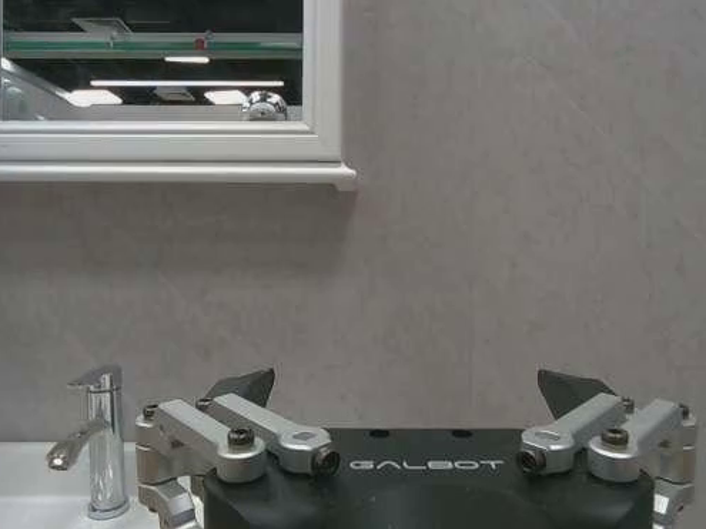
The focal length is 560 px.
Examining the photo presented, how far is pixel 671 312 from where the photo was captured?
0.777 metres

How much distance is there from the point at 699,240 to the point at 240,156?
648 millimetres

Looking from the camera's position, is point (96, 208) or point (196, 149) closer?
point (196, 149)

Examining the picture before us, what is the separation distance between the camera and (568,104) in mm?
777

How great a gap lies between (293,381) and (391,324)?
0.162 metres

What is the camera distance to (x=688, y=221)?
2.534 feet

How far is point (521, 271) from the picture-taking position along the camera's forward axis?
0.785 metres

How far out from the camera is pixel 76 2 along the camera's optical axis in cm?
72.1

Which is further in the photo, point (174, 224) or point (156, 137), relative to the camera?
point (174, 224)

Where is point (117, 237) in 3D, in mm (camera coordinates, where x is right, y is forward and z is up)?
(-334, 807, 39)

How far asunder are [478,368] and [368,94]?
42.1cm

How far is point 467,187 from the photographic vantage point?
78.6 centimetres

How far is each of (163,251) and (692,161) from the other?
76.8 centimetres

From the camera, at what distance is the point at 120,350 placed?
811 mm

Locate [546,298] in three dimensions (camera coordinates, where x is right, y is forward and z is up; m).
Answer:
(0.277, 0.785, -0.049)

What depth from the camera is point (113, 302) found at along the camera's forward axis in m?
0.810

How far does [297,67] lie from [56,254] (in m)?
0.435

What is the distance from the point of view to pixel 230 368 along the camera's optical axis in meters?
0.802

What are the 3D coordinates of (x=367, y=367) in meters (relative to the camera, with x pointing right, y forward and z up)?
(0.021, 0.798, -0.146)

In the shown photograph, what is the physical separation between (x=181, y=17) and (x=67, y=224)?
0.332 metres

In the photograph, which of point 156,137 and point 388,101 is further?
point 388,101
